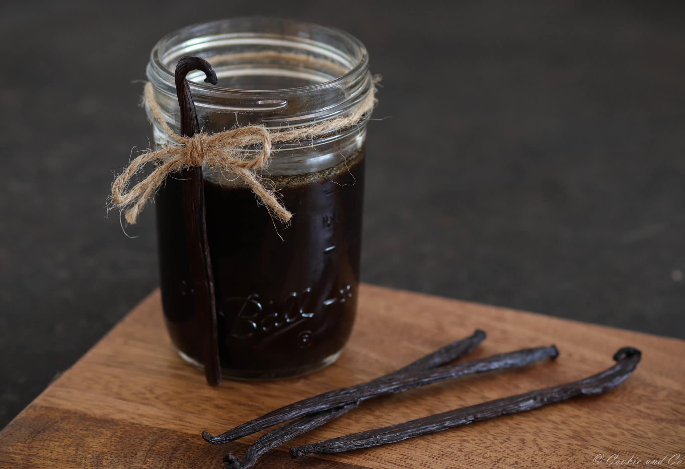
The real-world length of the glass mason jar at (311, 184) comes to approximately 5.3 inches.
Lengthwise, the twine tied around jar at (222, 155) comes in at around 3.7 inches.
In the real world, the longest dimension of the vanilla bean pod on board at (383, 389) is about 5.5 inches.
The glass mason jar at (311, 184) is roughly 3.0 inches across.
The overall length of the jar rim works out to 3.1 inches.
